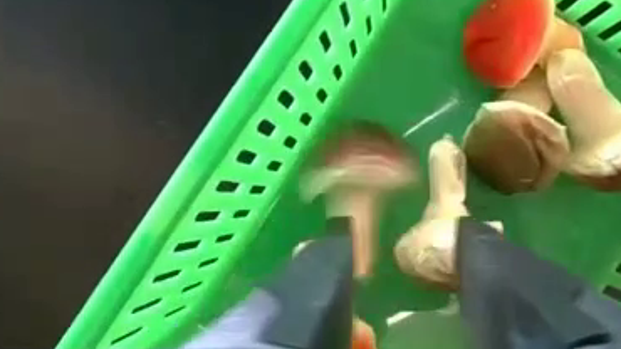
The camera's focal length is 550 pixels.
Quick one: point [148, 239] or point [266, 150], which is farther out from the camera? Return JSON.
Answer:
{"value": "point [266, 150]"}
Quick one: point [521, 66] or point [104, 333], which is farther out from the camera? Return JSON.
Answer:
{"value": "point [521, 66]"}
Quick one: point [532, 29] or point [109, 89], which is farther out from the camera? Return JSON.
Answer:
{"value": "point [109, 89]"}
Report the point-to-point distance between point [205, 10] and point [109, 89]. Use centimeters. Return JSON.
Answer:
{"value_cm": 3.5}
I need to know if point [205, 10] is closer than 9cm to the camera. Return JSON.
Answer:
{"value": false}
